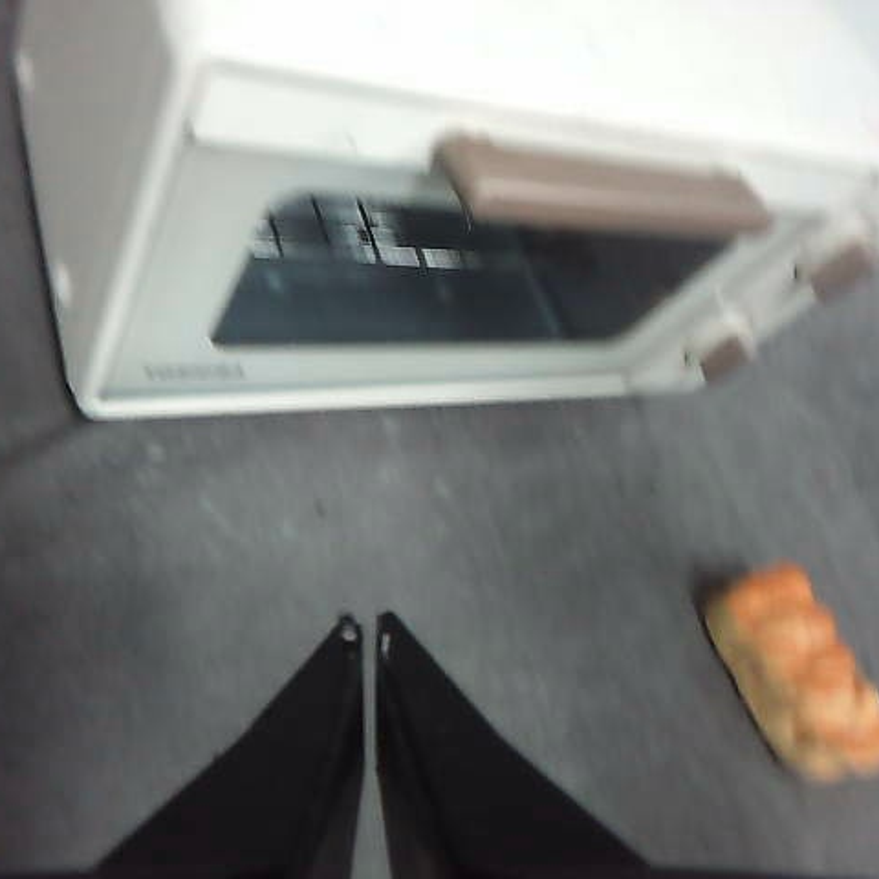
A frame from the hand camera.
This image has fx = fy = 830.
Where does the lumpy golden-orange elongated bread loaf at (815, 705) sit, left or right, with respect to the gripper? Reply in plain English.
The lumpy golden-orange elongated bread loaf at (815, 705) lies to the gripper's right.
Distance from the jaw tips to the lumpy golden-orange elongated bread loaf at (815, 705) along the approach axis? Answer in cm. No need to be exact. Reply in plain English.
The approach depth from the fingertips to the lumpy golden-orange elongated bread loaf at (815, 705) is about 22 cm.
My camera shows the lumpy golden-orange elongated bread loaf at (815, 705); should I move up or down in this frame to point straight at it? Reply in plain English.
Per the wrist feed, pointing the jaws at the lumpy golden-orange elongated bread loaf at (815, 705) needs a move down.
